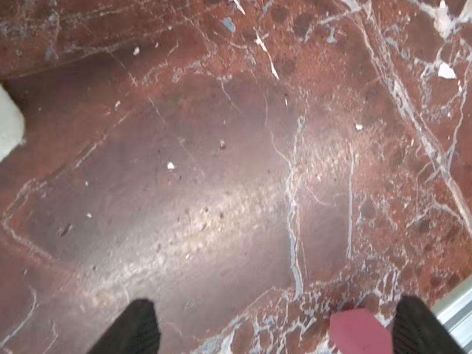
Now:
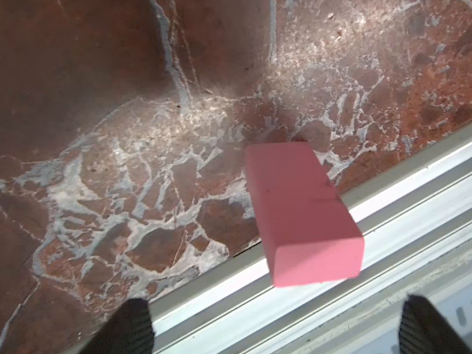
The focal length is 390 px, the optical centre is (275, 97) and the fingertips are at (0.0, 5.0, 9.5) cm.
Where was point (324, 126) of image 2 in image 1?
[375, 296]
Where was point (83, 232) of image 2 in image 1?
out of view
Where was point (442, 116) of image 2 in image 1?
[442, 282]
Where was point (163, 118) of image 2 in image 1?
[285, 300]
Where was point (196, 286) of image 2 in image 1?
out of view
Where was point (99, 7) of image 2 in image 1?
[261, 234]
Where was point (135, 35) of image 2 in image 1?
[277, 249]
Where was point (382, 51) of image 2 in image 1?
[407, 244]
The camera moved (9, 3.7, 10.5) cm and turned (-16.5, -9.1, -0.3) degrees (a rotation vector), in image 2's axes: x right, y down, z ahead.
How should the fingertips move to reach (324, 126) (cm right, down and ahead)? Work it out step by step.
Match in image 1: (375, 296)
Lens distortion: small
Corrected for the turn = (375, 296) rotated by (16.5, 9.1, 0.3) degrees = (430, 176)
Shift in x = 430 - 324 = 106 px
Pixels from centre = 430 - 275 = 155 px
Depth = (focal length × move right - pixels from centre × move ahead) / shift = (390 × 9 - 155 × 10.5) / 106 = (3510 - 1627.5) / 106 = 1882.5 / 106 = 17.8 cm
Right of the camera = (x - centre x) × depth / focal length = (324 - 275) × 17.8 / 390 = 2.2 cm
Down from the camera = (y - centre y) × depth / focal length = (126 - 97) × 17.8 / 390 = 1.3 cm
From the fingertips = (right, down, depth) - fingertips = (2.2, 1.3, 17.8) - (0.0, 5.0, 9.5) = (2.2, -3.7, 8.3) cm
Between the fingers? no
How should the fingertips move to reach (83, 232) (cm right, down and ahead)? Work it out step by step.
Match in image 1: out of view, so can't triangulate
Depth by eye ≈ 16.4 cm
Right of the camera ≈ -8.1 cm
Down from the camera ≈ 5.4 cm
From the fingertips = (right, down, depth) - fingertips = (-8.1, 5.4, 16.4) - (0.0, 5.0, 9.5) = (-8.1, 0.4, 6.9) cm
Between the fingers? no
